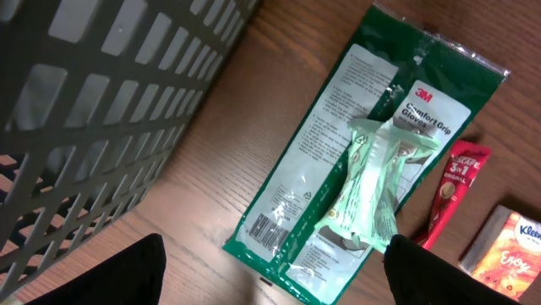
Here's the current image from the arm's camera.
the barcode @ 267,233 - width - 1.4 inches
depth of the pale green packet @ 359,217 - 9.5 inches
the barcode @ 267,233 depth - 11.6 inches
